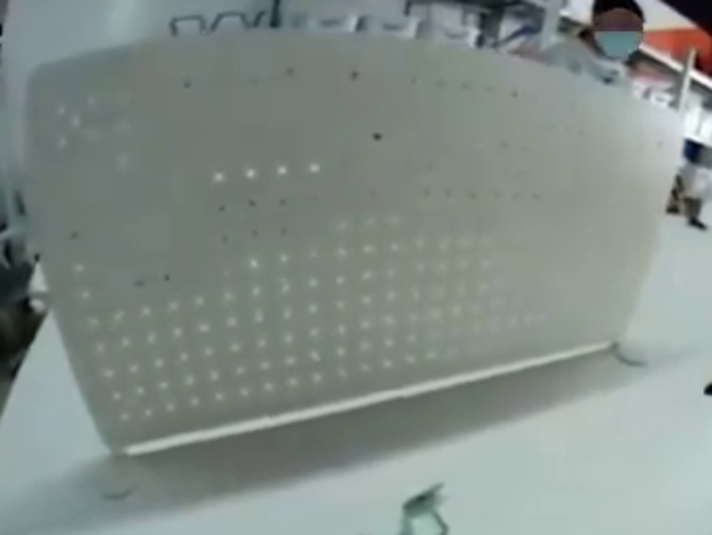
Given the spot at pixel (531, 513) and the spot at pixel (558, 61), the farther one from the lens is the spot at pixel (558, 61).
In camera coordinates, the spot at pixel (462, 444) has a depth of 16 in.
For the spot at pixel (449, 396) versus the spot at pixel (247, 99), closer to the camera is the spot at pixel (247, 99).
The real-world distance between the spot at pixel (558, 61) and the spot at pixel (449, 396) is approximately 60 in.
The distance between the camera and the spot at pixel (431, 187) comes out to 16 in.
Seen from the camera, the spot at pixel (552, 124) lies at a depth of 16 in.
